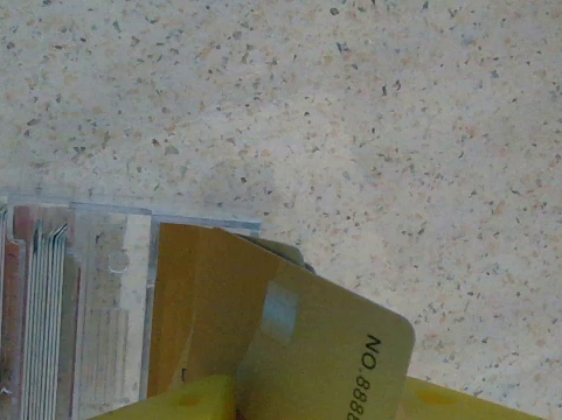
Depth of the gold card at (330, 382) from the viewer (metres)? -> 0.077 metres.
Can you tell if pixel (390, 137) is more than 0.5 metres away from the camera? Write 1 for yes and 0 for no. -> 0
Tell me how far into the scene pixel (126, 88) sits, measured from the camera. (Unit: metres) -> 0.191 metres.
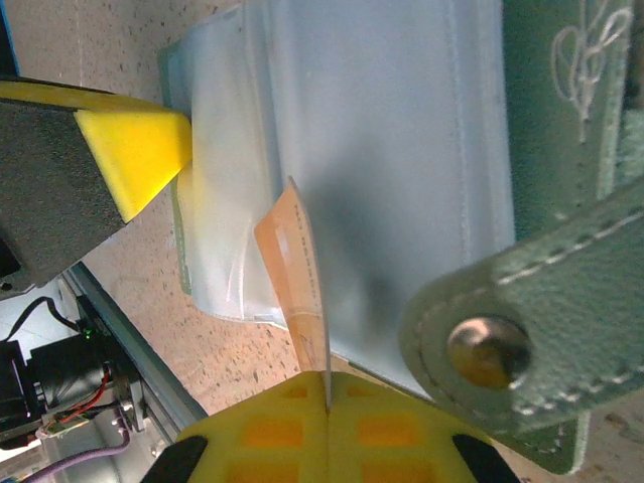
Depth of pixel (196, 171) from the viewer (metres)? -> 0.143 metres.
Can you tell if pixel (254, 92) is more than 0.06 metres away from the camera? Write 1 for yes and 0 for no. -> 1
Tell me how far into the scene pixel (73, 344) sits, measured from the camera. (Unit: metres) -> 0.397 metres.
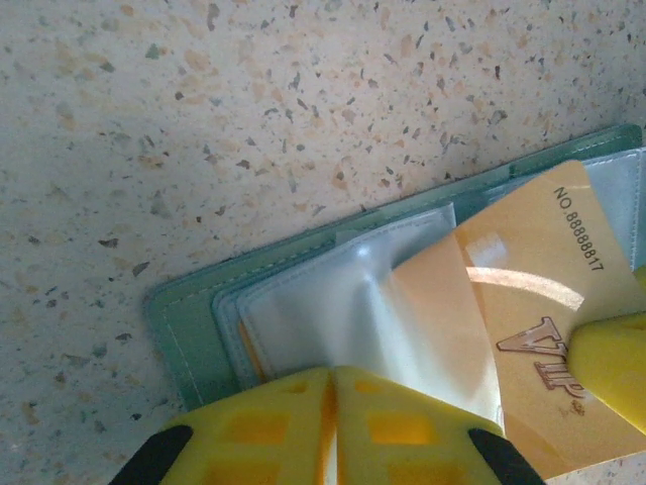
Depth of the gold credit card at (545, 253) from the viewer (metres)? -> 0.095 metres.
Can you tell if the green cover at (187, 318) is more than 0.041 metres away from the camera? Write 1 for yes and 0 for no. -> 1
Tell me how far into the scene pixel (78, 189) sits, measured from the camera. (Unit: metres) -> 0.073 metres.
